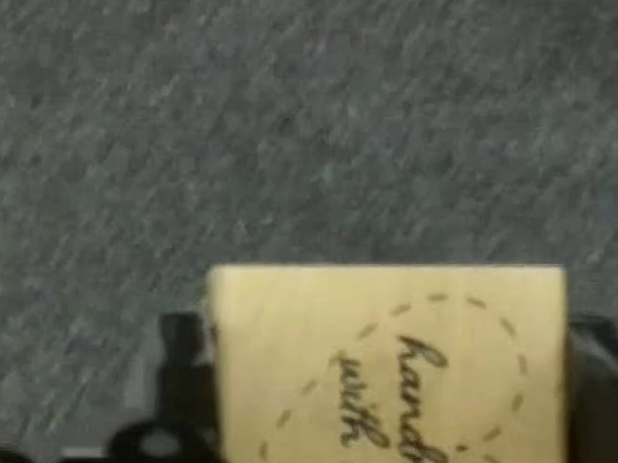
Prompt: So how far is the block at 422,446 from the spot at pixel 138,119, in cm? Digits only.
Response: 9.9

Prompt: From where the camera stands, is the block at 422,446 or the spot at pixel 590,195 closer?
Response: block at 422,446

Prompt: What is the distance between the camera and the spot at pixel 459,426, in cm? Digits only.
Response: 16.2

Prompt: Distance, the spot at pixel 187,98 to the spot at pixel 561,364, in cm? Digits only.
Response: 9.9

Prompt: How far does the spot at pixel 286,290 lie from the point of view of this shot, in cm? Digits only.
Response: 16.3

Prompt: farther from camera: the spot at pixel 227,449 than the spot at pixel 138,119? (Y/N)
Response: N

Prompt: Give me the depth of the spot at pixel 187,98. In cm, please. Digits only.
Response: 22.8

